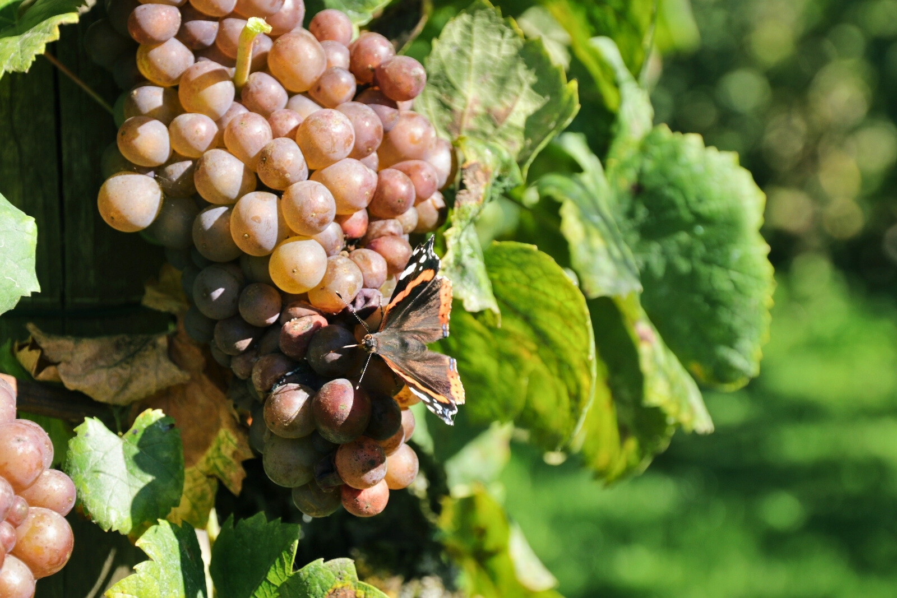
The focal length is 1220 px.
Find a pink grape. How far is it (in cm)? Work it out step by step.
Pixel: (348, 184)
Endpoints: (320, 168), (372, 198)
Size in pixels = √((372 − 320)² + (198 − 168)²) = 60 px
Real size ≈ 1.6 cm
Distance from the camera = focal length × real size / size in pixels = 1220 × 1.6 / 60 = 32.5 cm
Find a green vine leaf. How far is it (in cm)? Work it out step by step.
Pixel: (699, 253)
Endpoints: (663, 125), (736, 385)
Size in pixels = √((736 − 663)² + (385 − 125)²) = 270 px
Real size ≈ 9.6 cm
Distance from the camera = focal length × real size / size in pixels = 1220 × 9.6 / 270 = 43.4 cm
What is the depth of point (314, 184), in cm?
31.0
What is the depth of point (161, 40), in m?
0.318
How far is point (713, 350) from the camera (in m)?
0.427
